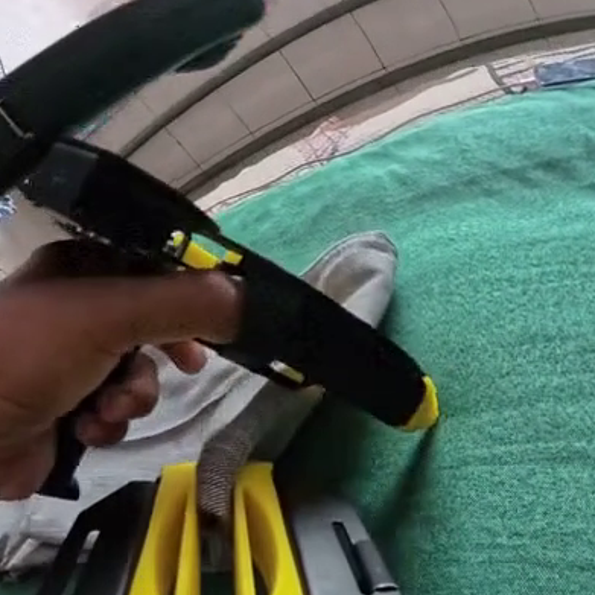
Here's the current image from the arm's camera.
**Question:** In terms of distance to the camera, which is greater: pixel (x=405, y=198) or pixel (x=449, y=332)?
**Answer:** pixel (x=405, y=198)

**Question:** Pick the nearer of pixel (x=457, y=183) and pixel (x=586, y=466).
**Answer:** pixel (x=586, y=466)

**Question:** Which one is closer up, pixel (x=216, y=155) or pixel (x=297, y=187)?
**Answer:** pixel (x=297, y=187)

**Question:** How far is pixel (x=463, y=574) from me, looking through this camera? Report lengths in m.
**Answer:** 0.153 m

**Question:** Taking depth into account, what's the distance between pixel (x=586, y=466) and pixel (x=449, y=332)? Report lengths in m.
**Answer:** 0.122 m

